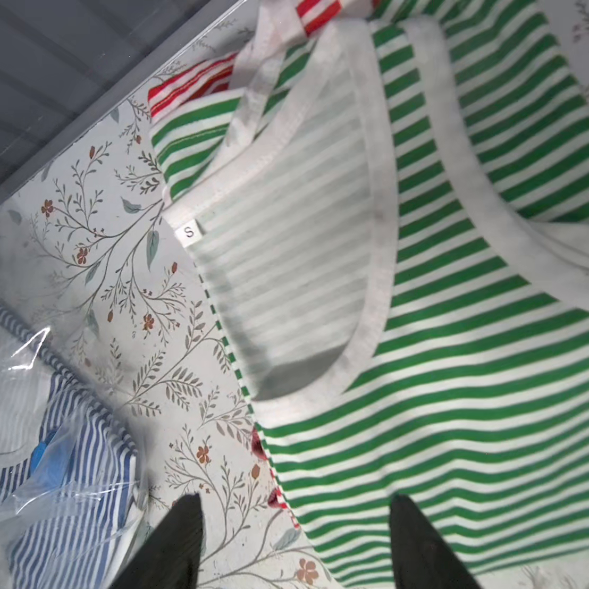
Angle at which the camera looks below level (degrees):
65
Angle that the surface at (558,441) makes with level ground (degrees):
30
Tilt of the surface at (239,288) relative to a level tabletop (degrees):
9
